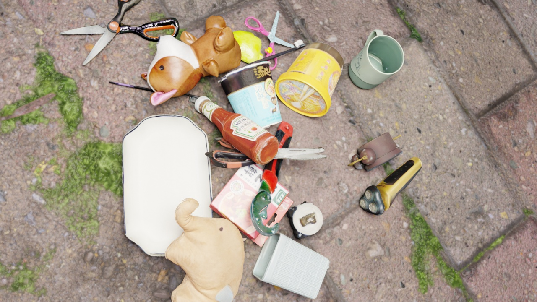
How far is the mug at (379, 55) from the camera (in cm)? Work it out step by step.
Opposite edges: (393, 38), (359, 87)
True span parallel to the image plane: about 12.8 cm
Apparent span = sqrt((393 - 359)^2 + (87 - 38)^2) = 60 px
Focal length: about 380 px
Distance = focal length * true span / apparent span = 380 * 12.8 / 60 = 81.1 cm
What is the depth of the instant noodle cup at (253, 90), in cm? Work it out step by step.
Opposite edges: (245, 65), (266, 128)
True span parallel to the image plane: about 13.2 cm
Apparent span = sqrt((266 - 245)^2 + (128 - 65)^2) = 66 px
Distance = focal length * true span / apparent span = 380 * 13.2 / 66 = 76.0 cm
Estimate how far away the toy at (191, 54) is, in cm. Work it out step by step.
Opposite edges: (141, 77), (235, 39)
True span parallel to the image plane: about 19.2 cm
Apparent span = sqrt((235 - 141)^2 + (77 - 39)^2) = 101 px
Distance = focal length * true span / apparent span = 380 * 19.2 / 101 = 72.2 cm
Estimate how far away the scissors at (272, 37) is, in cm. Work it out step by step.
Opposite edges: (246, 17), (275, 68)
True span parallel to the image plane: about 12.3 cm
Apparent span = sqrt((275 - 246)^2 + (68 - 17)^2) = 59 px
Distance = focal length * true span / apparent span = 380 * 12.3 / 59 = 79.2 cm
